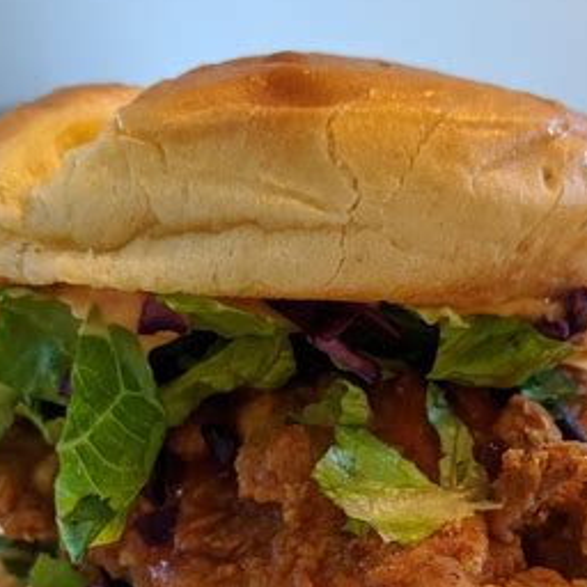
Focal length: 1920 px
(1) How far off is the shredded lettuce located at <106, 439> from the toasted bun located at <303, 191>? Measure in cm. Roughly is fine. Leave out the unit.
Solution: 5
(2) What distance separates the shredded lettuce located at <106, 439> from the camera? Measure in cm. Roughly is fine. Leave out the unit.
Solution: 29
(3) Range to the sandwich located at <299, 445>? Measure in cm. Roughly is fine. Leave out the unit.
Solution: 28
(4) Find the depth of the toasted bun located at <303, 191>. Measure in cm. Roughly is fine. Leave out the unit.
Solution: 27
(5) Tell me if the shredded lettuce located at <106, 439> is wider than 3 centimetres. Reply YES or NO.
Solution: NO.
